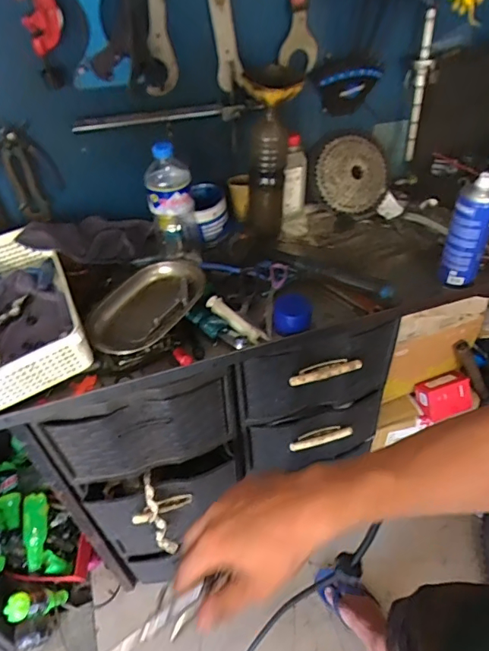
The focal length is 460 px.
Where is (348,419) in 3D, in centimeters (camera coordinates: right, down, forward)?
(22.8, 20.6, 100.6)

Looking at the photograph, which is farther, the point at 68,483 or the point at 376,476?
the point at 68,483

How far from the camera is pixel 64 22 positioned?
0.715 meters

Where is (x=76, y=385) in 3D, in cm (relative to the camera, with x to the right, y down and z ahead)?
(-26.7, 9.6, 73.1)

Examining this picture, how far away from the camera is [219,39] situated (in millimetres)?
810

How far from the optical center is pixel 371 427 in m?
1.079

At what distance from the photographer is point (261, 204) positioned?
0.979 metres

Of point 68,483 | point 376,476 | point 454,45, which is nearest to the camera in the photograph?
point 376,476

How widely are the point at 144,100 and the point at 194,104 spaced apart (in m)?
0.111

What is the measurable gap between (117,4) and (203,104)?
230 millimetres

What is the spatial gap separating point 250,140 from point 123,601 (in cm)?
121.8

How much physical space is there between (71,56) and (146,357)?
1.640ft

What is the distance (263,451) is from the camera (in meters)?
1.004

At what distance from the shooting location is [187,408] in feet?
2.669

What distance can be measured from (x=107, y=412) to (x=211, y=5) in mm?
695

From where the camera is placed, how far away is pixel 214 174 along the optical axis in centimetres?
100.8

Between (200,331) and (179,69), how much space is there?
493mm

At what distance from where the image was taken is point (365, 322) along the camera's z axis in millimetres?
797

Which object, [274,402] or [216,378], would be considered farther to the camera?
[274,402]

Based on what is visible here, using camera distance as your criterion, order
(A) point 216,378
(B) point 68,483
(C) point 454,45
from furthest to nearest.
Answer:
1. (C) point 454,45
2. (B) point 68,483
3. (A) point 216,378

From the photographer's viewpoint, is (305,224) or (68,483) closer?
(68,483)

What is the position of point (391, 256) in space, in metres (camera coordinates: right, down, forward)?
(0.291, -0.136, 0.913)

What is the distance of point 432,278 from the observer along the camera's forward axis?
869 mm
